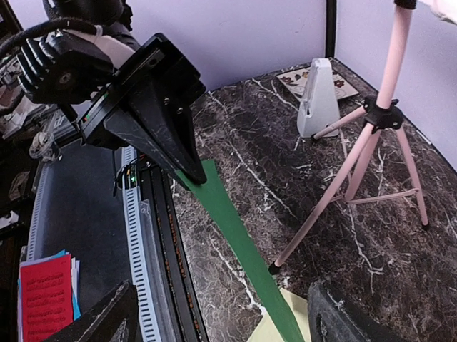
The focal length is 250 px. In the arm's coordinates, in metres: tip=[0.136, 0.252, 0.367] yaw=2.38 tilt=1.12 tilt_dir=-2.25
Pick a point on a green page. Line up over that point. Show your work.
Green page: at (211, 195)
Going straight down, the gripper lands at: (257, 324)
Error right in the image ≈ -0.014 m
Error up in the image ≈ 0.075 m
Image right, in the arm's axes = (cos(yaw), sin(yaw)) = (cos(2.38), sin(2.38)) = (-0.724, 0.690)
Image up, in the arm's axes = (-sin(yaw), cos(yaw)) = (-0.690, -0.724)
Move = error right × image right + error up × image up = -0.014 × (-0.724, 0.690) + 0.075 × (-0.690, -0.724) = (-0.042, -0.064) m
New position = tip + move = (0.136, 0.252) + (-0.042, -0.064) = (0.094, 0.188) m
Length of the move = √((-0.042)² + (-0.064)²) = 0.077 m
Lined up before moving (within 0.02 m)? 0.077 ≥ 0.02, so no
